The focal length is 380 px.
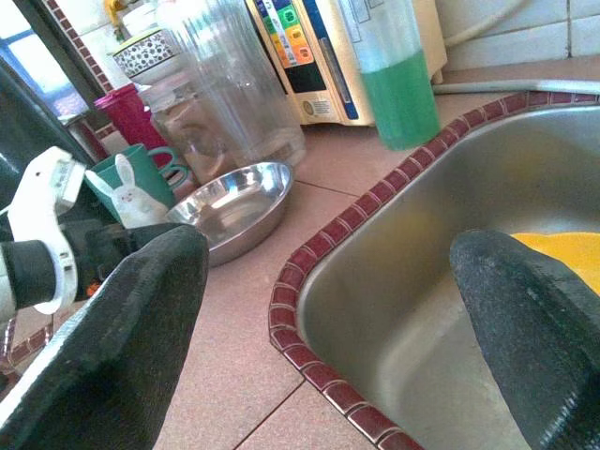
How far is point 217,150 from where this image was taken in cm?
48.1

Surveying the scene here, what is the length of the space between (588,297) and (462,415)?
0.282 m

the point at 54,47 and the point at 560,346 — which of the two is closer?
the point at 560,346

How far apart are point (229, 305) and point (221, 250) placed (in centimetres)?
5.2

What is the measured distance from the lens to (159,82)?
0.450m

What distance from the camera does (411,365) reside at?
34.1cm

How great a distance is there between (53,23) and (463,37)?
0.828 m

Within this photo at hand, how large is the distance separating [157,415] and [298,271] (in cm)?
22.1

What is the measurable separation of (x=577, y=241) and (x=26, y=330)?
55.7cm

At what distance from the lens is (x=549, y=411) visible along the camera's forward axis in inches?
2.57

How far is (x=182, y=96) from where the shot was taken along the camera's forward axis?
452 millimetres

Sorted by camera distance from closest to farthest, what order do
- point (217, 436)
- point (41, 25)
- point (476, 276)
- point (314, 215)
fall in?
point (476, 276), point (217, 436), point (314, 215), point (41, 25)

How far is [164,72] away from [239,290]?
0.984 feet

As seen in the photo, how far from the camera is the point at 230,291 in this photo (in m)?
0.297

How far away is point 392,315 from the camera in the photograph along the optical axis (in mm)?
348

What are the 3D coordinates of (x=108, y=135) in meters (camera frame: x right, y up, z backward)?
(-0.389, 0.175, -0.760)

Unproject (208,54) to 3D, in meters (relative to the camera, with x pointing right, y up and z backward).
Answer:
(-0.098, 0.179, -0.402)

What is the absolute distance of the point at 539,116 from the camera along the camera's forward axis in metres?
0.338

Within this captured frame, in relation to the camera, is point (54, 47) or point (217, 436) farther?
point (54, 47)

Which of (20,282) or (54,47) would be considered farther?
(54,47)

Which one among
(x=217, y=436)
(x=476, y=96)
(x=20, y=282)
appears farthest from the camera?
(x=476, y=96)

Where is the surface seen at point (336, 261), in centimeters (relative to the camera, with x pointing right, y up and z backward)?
(2.9, -3.2, -30.5)

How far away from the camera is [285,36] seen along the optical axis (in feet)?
1.365
